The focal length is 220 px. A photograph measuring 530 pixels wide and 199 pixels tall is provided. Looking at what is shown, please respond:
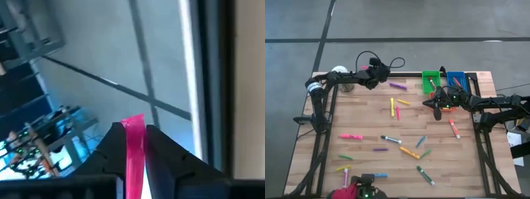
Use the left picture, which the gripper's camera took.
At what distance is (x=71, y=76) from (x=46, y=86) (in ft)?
5.14

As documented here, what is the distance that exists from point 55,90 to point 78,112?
895mm

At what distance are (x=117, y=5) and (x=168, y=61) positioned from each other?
0.56m

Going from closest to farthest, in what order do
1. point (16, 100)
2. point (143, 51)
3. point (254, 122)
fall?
point (254, 122)
point (143, 51)
point (16, 100)

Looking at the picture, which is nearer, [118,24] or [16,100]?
[118,24]

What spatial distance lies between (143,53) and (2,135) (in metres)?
3.60

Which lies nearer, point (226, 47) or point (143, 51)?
point (226, 47)

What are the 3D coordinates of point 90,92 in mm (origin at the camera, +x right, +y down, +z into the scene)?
(-543, -88, 2796)

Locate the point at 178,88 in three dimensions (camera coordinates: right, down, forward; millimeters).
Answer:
(315, -79, 1518)

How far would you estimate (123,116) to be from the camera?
2.42 m

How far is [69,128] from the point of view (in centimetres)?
329.5

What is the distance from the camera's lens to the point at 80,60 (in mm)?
2556

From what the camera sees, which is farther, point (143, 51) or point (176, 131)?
point (176, 131)

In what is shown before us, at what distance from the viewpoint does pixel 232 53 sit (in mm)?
146

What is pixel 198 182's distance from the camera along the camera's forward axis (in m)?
0.05

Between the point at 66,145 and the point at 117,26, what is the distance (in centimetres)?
190.8

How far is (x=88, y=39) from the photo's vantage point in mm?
2147

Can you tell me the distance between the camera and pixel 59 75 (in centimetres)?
347.3

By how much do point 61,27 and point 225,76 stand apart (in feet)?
8.60

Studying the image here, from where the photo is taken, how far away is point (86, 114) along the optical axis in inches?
132.56

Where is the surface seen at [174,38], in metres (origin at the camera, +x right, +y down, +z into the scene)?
(0.254, -0.366, 1.328)

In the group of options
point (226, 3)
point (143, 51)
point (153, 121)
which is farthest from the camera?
point (153, 121)

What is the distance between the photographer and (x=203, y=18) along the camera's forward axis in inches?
5.23
